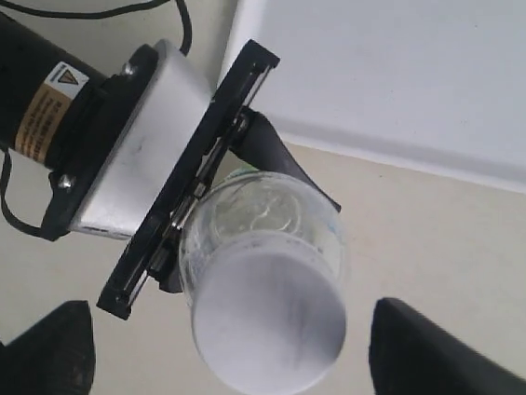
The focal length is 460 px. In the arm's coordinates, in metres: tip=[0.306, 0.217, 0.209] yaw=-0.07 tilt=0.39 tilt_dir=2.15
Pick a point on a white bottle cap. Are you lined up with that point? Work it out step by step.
White bottle cap: pixel (266, 327)
Going straight down, the gripper lands at: (234, 334)
Offset right in the picture ≈ 0.011 m
Offset up in the picture ≈ 0.010 m
Picture right, in the arm's axes = (cos(yaw), sin(yaw)) = (cos(-0.07), sin(-0.07)) = (0.998, -0.070)
Picture up, in the arm's axes = (-sin(yaw), cos(yaw)) = (0.070, 0.998)
Move = offset right × picture right + offset up × picture up = 0.011 × (0.998, -0.070) + 0.010 × (0.070, 0.998) = (0.012, 0.009) m
New position = tip + move = (0.306, 0.217) + (0.012, 0.009) = (0.318, 0.226) m
Distance to move = √(0.012² + 0.009²) = 0.015 m
Lined up (within 0.02 m)? 0.015 < 0.02, so yes
